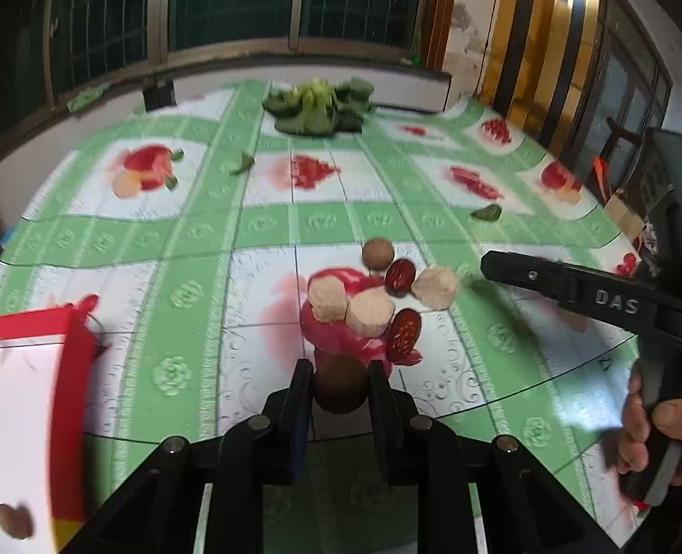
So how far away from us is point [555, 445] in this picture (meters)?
0.111 m
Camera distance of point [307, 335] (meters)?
0.154 m
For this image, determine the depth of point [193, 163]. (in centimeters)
27.6 cm
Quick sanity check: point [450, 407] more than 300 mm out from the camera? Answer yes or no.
no
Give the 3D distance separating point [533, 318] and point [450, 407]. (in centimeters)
10.6 cm
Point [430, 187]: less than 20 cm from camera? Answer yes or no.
no
